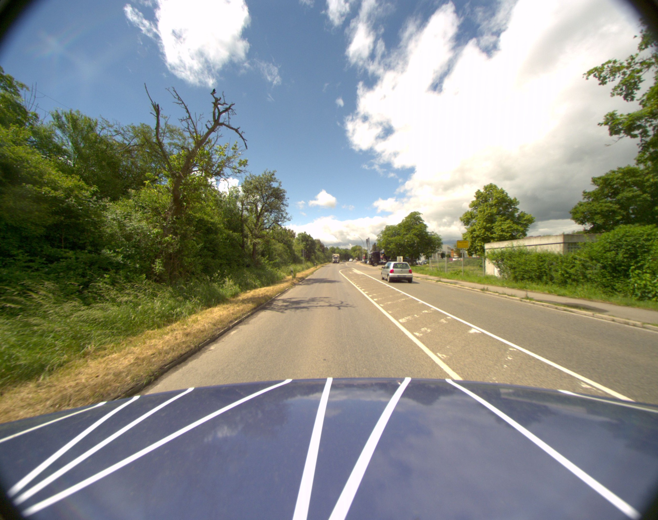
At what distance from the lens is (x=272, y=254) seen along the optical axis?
26997 mm

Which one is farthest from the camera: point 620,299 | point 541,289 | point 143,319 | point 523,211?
point 523,211

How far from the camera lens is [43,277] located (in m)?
5.56

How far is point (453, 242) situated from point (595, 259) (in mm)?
64062

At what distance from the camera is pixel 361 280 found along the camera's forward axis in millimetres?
17902

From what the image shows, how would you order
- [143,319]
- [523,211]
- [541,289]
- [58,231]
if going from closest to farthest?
[143,319] → [58,231] → [541,289] → [523,211]

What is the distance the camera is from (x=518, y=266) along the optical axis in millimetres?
13537

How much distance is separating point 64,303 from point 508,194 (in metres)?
40.6

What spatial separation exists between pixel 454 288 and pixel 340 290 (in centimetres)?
688

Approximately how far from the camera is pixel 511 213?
98.9 ft

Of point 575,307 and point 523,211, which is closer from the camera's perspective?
point 575,307

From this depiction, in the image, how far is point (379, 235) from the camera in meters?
46.7

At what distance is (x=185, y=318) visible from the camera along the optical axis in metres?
6.84

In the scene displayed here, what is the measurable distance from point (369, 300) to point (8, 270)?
417 inches

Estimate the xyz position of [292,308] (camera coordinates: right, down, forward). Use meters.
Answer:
(-1.37, 1.66, 8.30)

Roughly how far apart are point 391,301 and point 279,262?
1965 centimetres

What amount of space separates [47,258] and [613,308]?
17.0 meters

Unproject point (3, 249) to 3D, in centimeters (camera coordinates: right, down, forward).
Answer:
(-775, -30, 547)

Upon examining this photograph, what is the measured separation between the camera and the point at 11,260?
5.55m

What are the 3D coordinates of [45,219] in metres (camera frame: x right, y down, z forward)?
(-7.59, -1.14, 6.15)

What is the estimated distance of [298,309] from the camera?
8118 mm

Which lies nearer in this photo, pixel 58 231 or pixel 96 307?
pixel 96 307

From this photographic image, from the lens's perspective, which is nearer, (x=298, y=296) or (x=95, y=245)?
(x=95, y=245)
